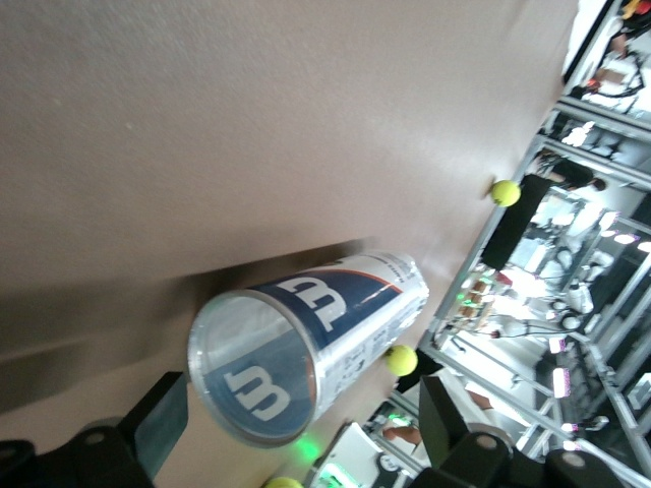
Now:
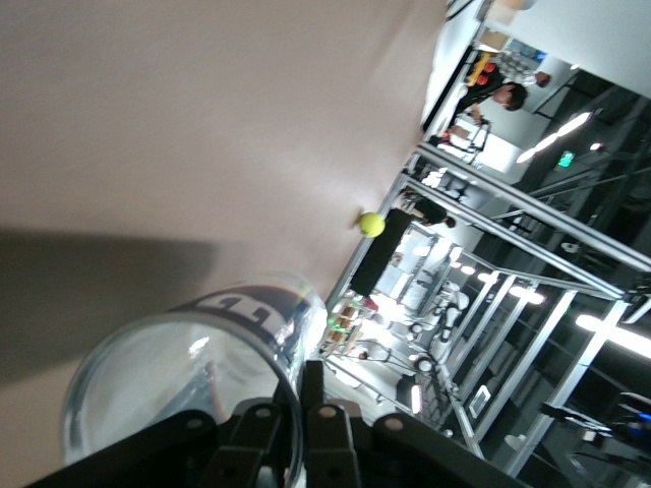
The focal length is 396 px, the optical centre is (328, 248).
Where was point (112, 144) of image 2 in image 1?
[299, 144]
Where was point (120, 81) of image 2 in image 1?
[307, 93]
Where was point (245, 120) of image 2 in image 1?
[392, 106]
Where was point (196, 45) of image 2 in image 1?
[358, 49]
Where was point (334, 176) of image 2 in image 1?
[467, 147]
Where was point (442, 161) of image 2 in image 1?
[588, 114]
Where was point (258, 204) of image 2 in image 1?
[400, 182]
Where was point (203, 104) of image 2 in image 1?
[361, 98]
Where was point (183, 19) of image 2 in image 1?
[349, 31]
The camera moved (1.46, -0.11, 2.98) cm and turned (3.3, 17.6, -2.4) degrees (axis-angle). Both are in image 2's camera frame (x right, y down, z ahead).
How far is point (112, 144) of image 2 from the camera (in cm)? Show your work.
Same point in image 1: (299, 144)
Lens distortion: small
Corrected for the turn = (299, 144) rotated by (-3.3, -17.6, 2.4) degrees = (175, 158)
Shift in x = 175 - 112 = 63 px
Pixels from centre = 175 - 328 = -153 px
Depth = (focal length * move right - pixels from centre * move ahead) / shift = (396 * 1.46 - (-153) * 2.98) / 63 = (578.16 - (-455.94)) / 63 = 1034.1 / 63 = 16.4 cm
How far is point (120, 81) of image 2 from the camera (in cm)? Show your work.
Same point in image 1: (307, 93)
Lens distortion: small
Corrected for the turn = (307, 93) rotated by (-3.3, -17.6, 2.4) degrees = (187, 107)
Shift in x = 187 - 120 = 67 px
Pixels from centre = 187 - 328 = -141 px
Depth = (focal length * move right - pixels from centre * move ahead) / shift = (396 * 1.46 - (-141) * 2.98) / 67 = (578.16 - (-420.18)) / 67 = 998.34 / 67 = 14.9 cm
